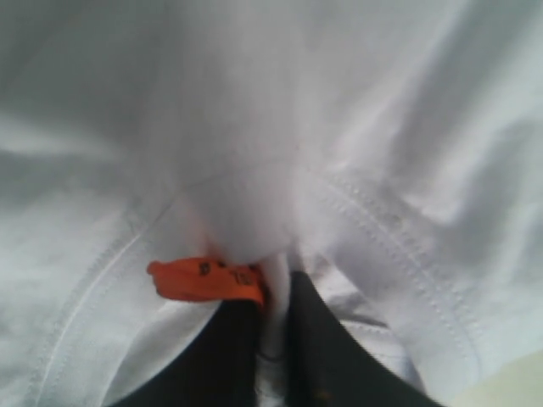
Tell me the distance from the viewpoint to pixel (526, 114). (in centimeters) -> Somewhere near 11.2 cm.
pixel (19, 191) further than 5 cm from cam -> yes
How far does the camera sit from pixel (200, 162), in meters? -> I'd say 0.110 m.
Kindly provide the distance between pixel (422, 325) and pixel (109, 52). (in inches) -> It comes to 4.4 in.
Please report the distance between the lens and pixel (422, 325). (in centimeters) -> 12.3 cm or so.
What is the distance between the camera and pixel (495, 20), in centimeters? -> Roughly 10.5 cm from the viewpoint.
